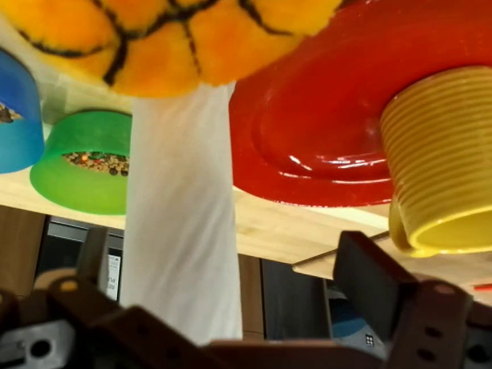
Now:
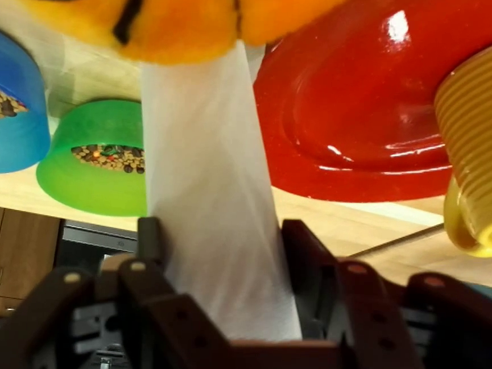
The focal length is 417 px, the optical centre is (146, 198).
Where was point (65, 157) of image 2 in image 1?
[56, 161]
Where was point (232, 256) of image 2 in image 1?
[193, 251]
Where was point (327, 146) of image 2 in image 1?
[289, 156]
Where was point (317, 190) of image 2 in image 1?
[283, 195]
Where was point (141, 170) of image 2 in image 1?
[125, 173]
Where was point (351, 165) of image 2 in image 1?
[310, 173]
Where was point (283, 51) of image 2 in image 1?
[249, 78]
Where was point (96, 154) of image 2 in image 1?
[85, 157]
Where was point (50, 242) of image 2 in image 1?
[35, 237]
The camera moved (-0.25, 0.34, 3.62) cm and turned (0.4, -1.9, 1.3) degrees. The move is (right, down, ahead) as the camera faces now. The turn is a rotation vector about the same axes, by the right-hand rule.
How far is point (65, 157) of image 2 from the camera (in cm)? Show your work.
In image 1: (56, 161)
Lens distortion: small
Corrected for the turn = (56, 161) rotated by (-0.4, 1.9, -1.3) degrees = (70, 166)
Shift in y = 166 - 157 = 9 px, too small to triangulate
Depth ≈ 34.6 cm
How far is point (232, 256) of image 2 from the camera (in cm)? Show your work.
In image 1: (193, 251)
Lens distortion: small
Corrected for the turn = (193, 251) rotated by (-0.4, 1.9, -1.3) degrees = (208, 253)
Shift in x = 208 - 232 = -24 px
Pixels from centre = 208 - 146 = 62 px
Depth = (focal length * move right - pixels from centre * move ahead) / shift = (417 * (-0.25) - 62 * 3.62) / (-24) = (-104.25 - 224.44) / (-24) = -328.69 / (-24) = 13.7 cm
